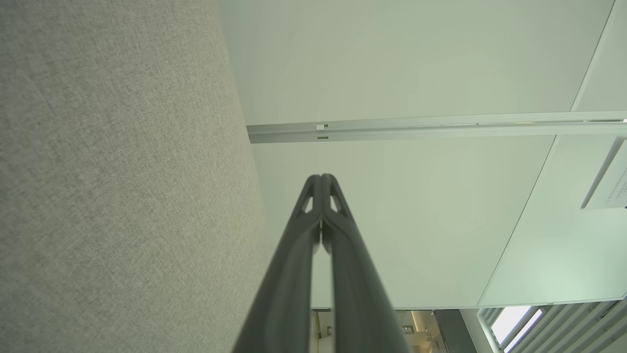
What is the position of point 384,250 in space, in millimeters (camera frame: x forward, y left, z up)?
(993, -296, -346)

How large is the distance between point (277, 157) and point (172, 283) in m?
0.62

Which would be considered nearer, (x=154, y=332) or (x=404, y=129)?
(x=154, y=332)

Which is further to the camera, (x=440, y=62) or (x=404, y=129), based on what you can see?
(x=404, y=129)

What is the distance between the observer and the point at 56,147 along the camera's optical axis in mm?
120

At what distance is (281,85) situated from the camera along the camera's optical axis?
0.67m

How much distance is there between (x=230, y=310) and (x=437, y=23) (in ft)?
2.39

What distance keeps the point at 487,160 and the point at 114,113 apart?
90.7 centimetres

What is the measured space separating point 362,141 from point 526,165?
534 millimetres

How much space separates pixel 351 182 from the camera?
830mm

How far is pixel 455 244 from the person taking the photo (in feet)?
3.09

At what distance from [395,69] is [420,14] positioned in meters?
0.14

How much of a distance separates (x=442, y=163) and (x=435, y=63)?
0.31m

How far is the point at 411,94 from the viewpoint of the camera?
665mm

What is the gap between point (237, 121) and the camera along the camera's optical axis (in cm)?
36.9

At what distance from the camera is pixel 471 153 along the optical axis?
740mm

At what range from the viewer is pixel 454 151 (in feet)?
2.43

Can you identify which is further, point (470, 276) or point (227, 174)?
point (470, 276)

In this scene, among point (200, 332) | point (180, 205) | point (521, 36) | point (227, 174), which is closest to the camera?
point (180, 205)

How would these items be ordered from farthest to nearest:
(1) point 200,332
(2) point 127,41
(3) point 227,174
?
(3) point 227,174 > (1) point 200,332 > (2) point 127,41

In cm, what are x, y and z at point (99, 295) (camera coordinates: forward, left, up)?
(14.2, 13.4, -8.0)

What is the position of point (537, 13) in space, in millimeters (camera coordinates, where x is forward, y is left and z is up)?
(549, -546, 376)

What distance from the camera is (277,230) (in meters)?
0.98
